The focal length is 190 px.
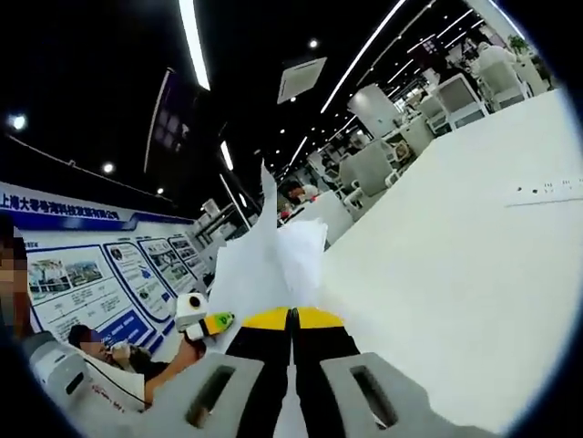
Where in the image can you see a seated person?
[100, 351]

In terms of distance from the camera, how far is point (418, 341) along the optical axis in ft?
0.424

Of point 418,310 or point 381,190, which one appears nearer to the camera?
point 418,310

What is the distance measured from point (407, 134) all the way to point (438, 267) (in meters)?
3.423

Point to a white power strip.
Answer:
(547,192)

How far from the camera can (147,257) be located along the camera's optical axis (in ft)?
6.850

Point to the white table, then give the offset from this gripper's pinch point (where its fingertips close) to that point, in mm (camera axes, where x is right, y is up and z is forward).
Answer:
(437, 274), offset (170, -10, 54)

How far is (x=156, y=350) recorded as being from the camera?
1.138m

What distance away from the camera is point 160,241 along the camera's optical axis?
2793mm

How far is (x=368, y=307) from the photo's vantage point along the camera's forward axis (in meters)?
0.232

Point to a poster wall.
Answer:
(91, 274)

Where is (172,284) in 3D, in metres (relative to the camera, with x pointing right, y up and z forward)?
(-1.722, -0.902, 2.271)

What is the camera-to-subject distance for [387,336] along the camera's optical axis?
16.6 centimetres

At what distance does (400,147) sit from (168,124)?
10.555 ft

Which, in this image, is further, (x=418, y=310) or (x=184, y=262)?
(x=184, y=262)

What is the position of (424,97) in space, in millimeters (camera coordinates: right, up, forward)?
(2363, 2228, 2263)

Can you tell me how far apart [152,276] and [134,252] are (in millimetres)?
404

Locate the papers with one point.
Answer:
(264, 260)

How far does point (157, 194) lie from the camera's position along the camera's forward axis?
3.358 meters

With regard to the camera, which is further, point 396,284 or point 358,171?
point 358,171

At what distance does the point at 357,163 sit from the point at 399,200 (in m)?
1.632

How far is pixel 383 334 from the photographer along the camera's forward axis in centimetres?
17.2
